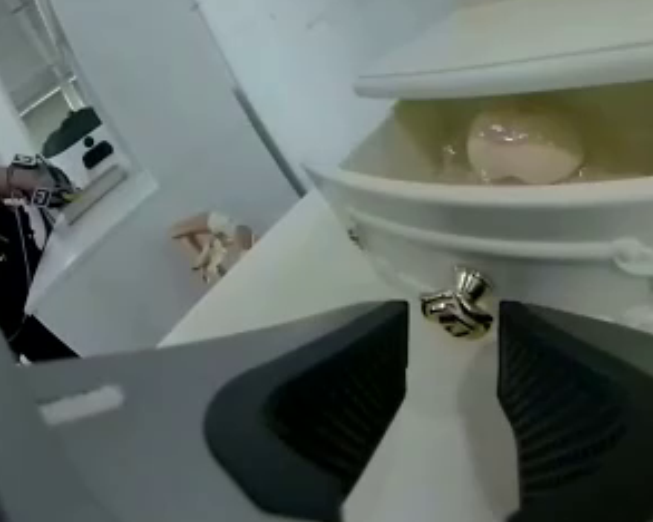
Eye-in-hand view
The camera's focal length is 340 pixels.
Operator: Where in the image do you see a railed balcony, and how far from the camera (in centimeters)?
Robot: Not found.
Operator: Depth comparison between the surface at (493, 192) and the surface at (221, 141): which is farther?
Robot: surface at (221, 141)
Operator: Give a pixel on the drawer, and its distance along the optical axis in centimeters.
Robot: (571, 219), 7 cm
